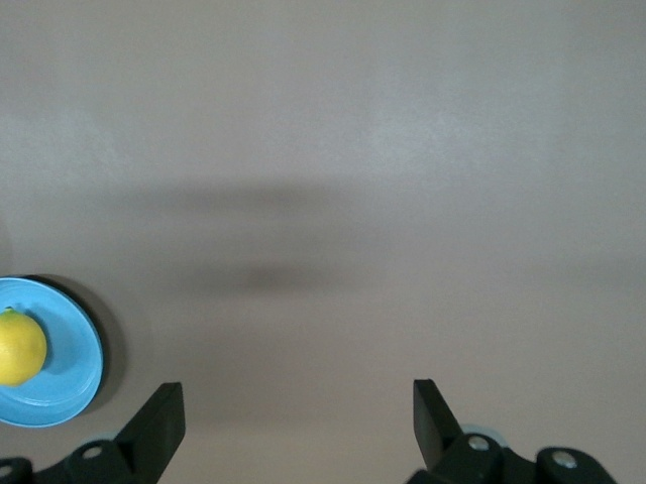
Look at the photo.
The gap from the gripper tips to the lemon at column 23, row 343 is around 443 millimeters.
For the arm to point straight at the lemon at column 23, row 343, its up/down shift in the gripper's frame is 88 millimeters down.
